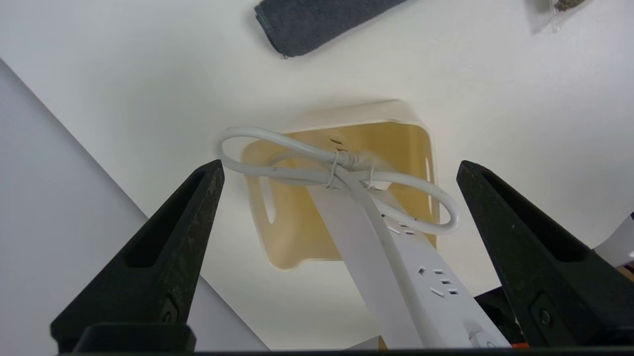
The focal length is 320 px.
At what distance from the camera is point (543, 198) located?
298 mm

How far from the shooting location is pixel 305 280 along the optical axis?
1.296 ft

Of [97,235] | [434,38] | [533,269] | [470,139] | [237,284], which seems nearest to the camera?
[533,269]

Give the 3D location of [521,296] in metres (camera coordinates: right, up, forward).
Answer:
(0.056, -0.032, 0.087)

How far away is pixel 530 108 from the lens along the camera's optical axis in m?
0.274

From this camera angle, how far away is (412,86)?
0.290m

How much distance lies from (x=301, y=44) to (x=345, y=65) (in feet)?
0.168

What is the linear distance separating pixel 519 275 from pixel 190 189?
0.101 m

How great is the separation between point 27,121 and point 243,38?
270mm

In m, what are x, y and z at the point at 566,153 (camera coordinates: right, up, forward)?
(0.222, 0.024, 0.280)

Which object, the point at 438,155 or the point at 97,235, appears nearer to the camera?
the point at 438,155

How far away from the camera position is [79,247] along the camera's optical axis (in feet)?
1.070

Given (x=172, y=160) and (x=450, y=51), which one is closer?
(x=450, y=51)

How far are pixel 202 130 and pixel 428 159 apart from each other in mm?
242

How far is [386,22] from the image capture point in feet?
0.908

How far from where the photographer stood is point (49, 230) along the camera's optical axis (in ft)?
1.030

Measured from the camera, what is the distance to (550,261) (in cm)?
7.5

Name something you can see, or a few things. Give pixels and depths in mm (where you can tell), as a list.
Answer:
- power strip (421, 277)
- white box (297, 238): 367 mm
